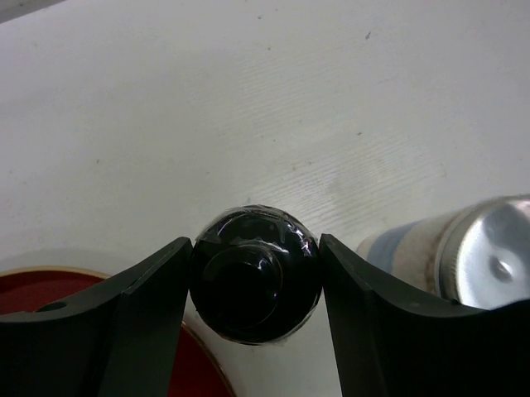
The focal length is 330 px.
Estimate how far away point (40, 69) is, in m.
0.292
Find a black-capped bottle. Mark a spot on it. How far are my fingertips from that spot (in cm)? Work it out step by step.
Where the fingertips would meet: pixel (255, 243), depth ≈ 14.9 cm
Black-capped bottle: pixel (257, 275), depth ≈ 11.1 cm
Ahead = object depth - fingertip depth = 11.1 - 14.9 = -3.8 cm
Right of the fingertips ≈ 0.2 cm
Down from the fingertips ≈ 0.6 cm
Total distance = √(ahead² + right² + down²) = √((-3.8)² + 0.2² + 0.6²) = 3.9 cm
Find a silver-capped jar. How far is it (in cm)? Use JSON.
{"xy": [466, 255], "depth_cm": 10.6}
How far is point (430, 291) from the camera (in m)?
0.118
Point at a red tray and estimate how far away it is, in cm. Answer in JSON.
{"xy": [26, 289], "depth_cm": 25.3}
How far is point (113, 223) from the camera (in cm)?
26.4
